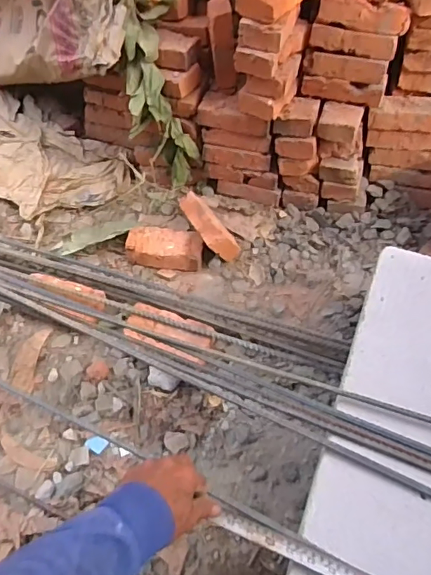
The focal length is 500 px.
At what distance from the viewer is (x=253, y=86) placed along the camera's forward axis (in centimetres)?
91.4

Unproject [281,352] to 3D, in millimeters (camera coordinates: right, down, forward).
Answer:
(113, 112, 877)

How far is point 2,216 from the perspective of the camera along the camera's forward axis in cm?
109.1

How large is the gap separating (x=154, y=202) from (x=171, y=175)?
71 mm

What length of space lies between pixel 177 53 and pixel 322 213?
43.2 cm

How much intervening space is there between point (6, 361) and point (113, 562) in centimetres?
55.9

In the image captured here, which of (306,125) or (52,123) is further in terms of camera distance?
(52,123)

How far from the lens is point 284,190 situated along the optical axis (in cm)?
106.5

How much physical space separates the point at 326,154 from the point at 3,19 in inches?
31.74

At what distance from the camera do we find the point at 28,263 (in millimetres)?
1022

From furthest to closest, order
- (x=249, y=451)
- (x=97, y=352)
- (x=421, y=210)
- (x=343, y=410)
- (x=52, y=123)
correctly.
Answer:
(x=52, y=123) > (x=421, y=210) > (x=97, y=352) > (x=249, y=451) > (x=343, y=410)

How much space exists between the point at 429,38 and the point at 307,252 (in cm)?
44.9

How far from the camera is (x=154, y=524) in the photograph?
0.506 m

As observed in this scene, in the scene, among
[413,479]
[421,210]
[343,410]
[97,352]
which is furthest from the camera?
[421,210]

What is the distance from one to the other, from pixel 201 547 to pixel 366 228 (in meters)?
0.666

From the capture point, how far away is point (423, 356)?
73.0 centimetres

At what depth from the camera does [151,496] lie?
1.734 ft

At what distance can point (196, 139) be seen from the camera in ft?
3.398

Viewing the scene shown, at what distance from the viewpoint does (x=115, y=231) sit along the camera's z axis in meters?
1.056

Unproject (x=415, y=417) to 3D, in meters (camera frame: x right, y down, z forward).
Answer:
(0.264, 0.171, 0.677)

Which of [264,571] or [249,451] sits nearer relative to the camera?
[264,571]

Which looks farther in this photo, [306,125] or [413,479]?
[306,125]

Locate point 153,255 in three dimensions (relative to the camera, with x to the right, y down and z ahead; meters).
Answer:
(-0.124, -0.063, 0.998)
